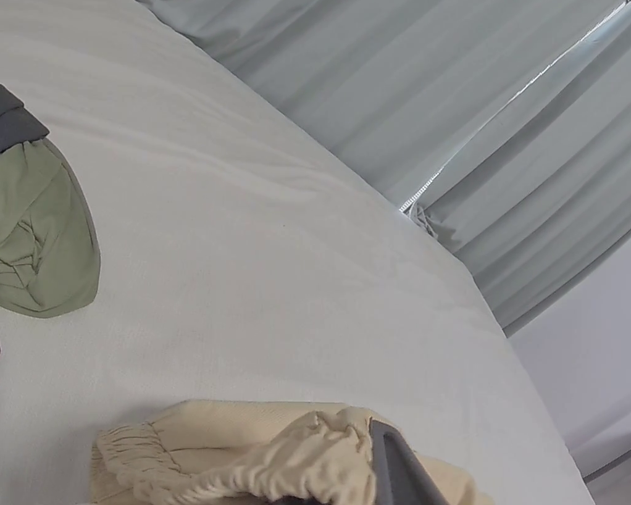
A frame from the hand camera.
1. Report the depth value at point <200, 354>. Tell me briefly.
Point <200, 354> sits about 25 cm away.
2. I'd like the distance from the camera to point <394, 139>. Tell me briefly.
I'd estimate 117 cm.
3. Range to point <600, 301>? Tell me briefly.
Depth: 153 cm.
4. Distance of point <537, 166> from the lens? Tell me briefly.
I'd estimate 121 cm.
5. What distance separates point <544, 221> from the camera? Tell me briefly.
Around 145 cm.
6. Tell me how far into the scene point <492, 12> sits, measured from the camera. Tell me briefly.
The camera is 85 cm from point <492, 12>.
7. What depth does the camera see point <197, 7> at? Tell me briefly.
Maybe 83 cm.
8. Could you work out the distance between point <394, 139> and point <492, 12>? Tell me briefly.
It's about 60 cm.
